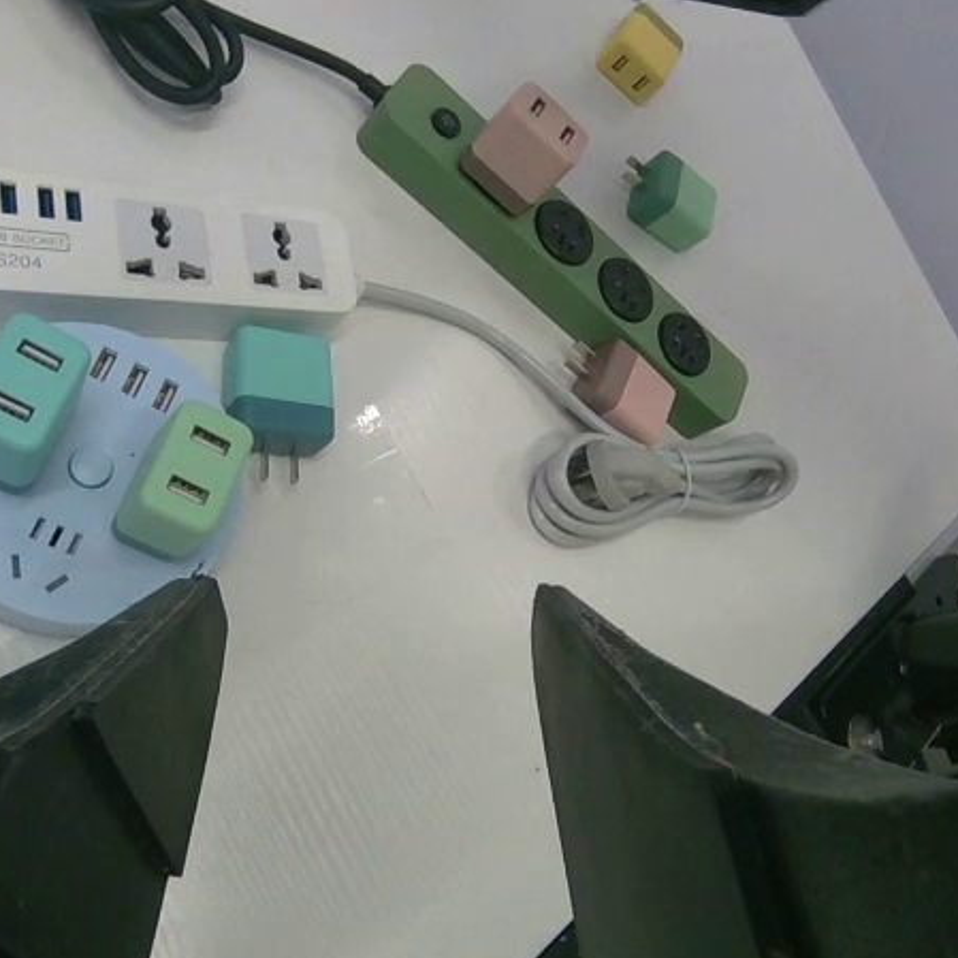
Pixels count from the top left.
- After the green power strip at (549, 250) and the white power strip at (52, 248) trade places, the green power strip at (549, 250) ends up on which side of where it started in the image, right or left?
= left
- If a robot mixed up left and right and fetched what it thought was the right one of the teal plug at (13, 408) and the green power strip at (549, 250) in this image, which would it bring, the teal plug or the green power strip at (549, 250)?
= the teal plug
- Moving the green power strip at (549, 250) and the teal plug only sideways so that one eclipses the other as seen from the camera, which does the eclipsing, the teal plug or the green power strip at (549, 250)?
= the teal plug
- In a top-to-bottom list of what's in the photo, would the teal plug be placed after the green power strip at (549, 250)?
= yes
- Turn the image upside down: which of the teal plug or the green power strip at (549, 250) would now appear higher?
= the teal plug
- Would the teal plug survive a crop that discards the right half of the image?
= yes
